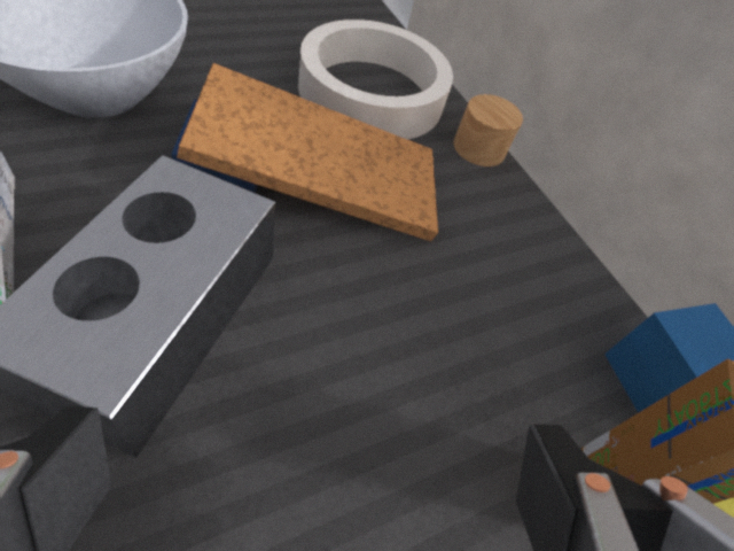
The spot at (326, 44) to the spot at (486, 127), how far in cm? 12.1
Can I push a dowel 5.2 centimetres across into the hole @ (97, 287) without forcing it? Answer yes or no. No.
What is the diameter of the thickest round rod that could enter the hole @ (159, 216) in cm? 2.6
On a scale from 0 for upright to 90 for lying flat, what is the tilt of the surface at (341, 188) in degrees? 76
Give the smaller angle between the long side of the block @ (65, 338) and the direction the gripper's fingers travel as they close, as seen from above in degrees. 71
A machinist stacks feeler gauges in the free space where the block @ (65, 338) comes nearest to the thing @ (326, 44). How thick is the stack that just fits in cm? 10.6
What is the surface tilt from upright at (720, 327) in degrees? 90
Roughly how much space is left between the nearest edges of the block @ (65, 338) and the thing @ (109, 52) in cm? 5.4
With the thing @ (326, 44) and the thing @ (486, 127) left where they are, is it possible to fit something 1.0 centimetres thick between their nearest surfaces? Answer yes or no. Yes.
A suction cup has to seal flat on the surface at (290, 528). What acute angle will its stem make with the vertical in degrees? 0
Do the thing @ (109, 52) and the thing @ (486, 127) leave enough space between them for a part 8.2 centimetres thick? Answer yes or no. Yes.
